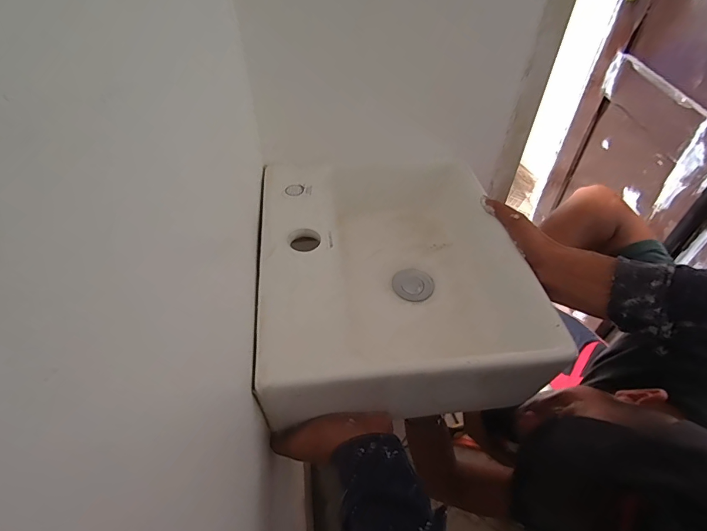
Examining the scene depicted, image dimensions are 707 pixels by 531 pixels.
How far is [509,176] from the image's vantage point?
64.8 centimetres

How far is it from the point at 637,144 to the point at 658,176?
0.392 feet

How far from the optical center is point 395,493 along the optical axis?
0.329 m

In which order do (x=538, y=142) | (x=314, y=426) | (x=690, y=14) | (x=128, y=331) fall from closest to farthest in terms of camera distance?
(x=314, y=426) → (x=128, y=331) → (x=690, y=14) → (x=538, y=142)

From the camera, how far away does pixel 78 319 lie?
0.396 meters

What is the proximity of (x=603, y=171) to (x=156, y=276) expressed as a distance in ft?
4.442

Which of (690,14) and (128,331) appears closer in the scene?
(128,331)

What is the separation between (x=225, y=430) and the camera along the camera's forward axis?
1.667 feet

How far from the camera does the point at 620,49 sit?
3.772 ft

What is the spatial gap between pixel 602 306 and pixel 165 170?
482mm

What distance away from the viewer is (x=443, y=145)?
650 millimetres

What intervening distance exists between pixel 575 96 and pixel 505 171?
1.010 metres

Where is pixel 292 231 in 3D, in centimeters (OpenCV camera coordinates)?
(-7.0, -3.9, 46.0)

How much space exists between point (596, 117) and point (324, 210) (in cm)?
117.6

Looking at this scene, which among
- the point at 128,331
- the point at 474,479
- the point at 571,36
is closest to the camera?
the point at 128,331

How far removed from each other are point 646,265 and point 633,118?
96.7 cm

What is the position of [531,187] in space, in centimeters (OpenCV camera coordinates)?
(82.6, -36.1, 185.8)

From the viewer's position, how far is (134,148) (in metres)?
0.433

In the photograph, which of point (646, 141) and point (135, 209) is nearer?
point (135, 209)

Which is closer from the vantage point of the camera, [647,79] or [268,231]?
[268,231]

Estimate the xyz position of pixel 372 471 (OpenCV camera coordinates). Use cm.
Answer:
(1.6, 17.3, 33.6)

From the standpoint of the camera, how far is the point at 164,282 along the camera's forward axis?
17.67 inches

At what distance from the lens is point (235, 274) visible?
1.583 feet
